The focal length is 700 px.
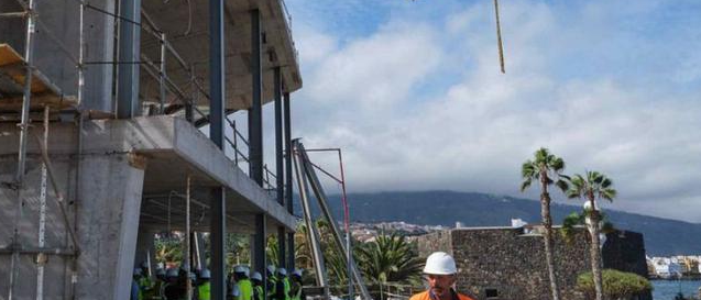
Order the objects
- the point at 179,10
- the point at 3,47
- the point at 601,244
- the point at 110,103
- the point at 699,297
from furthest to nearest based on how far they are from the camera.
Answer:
the point at 699,297 > the point at 601,244 > the point at 179,10 > the point at 110,103 > the point at 3,47

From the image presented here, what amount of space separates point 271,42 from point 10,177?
14756 millimetres

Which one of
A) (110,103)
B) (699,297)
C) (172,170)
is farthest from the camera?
(699,297)

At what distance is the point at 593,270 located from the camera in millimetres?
41341

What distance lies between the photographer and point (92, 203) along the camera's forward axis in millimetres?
7646

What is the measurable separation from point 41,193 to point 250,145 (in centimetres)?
1299

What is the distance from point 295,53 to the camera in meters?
24.3

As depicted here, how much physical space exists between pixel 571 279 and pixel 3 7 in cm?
3760

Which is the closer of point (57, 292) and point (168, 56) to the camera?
point (57, 292)

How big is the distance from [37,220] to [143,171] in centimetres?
134

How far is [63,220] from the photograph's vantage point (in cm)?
760

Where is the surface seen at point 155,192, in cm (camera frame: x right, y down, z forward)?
(-348, 78, 1219)

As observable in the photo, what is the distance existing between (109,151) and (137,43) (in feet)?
6.91

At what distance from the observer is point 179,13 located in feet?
59.0

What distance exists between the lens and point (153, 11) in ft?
57.7

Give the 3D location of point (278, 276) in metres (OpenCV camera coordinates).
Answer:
(-1.58, 2.68, 15.12)

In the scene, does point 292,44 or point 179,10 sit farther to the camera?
point 292,44

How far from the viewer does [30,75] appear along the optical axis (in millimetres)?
6202

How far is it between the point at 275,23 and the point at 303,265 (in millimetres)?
28992

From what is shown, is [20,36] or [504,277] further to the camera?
[504,277]

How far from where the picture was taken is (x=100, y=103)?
1178 cm

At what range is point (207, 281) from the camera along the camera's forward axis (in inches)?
431

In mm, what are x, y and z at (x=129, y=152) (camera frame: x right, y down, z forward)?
(-2532, 35, 7749)
